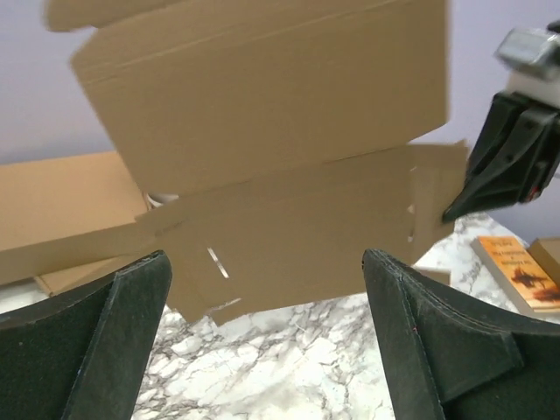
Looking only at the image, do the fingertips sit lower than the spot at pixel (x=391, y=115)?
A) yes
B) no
A)
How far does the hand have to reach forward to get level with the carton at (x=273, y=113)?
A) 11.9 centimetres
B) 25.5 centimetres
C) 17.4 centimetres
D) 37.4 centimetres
A)
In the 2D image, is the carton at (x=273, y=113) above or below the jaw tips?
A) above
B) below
A)
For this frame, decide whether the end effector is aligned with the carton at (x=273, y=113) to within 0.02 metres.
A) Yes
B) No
A)
